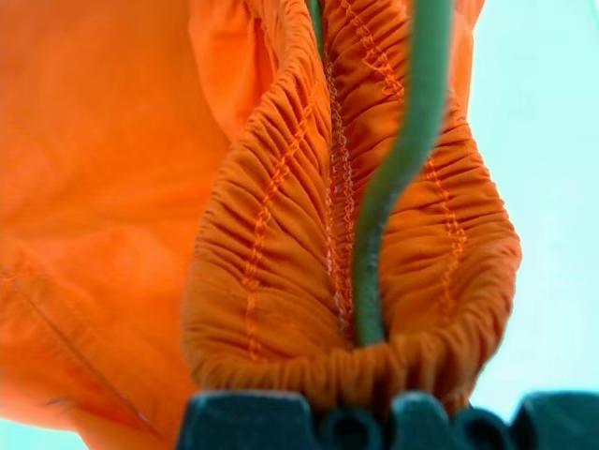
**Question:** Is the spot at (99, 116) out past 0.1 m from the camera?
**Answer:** yes

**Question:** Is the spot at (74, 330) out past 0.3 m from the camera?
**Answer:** no

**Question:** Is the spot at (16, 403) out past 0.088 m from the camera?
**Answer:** yes

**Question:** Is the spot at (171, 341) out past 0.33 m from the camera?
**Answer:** no

